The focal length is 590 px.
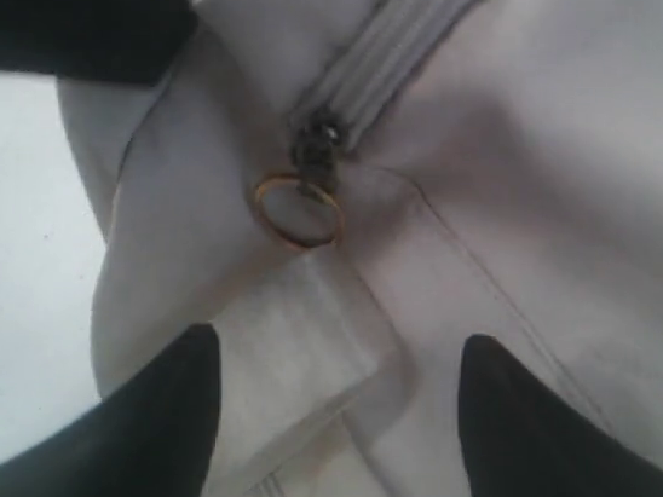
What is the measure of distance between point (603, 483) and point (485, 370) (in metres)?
0.032

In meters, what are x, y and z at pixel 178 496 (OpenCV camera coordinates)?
(-0.024, 0.039, 0.096)

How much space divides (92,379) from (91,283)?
4.6 cm

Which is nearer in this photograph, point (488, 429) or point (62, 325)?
point (488, 429)

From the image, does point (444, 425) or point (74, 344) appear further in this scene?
point (74, 344)

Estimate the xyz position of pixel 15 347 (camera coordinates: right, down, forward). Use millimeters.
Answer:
(-158, 49, 306)

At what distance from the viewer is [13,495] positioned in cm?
6.4

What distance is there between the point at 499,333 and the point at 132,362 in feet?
0.388

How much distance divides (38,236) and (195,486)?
24.4 centimetres

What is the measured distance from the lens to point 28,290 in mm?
308

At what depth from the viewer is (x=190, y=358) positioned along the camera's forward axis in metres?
0.101

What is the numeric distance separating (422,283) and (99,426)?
13.3 centimetres

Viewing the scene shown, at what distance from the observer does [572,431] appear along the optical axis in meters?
0.084

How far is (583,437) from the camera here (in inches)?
3.26

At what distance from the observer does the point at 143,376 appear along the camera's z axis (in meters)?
0.095

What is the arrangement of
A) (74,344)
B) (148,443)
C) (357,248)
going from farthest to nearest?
(74,344), (357,248), (148,443)

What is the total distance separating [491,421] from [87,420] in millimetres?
62

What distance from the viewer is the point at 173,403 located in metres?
0.090

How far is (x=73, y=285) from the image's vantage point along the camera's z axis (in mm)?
302

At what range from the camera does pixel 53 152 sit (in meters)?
0.314

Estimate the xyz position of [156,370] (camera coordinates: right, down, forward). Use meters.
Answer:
(-0.028, 0.019, 0.097)

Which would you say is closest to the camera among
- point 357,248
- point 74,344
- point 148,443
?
point 148,443

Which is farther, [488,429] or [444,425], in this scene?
[444,425]
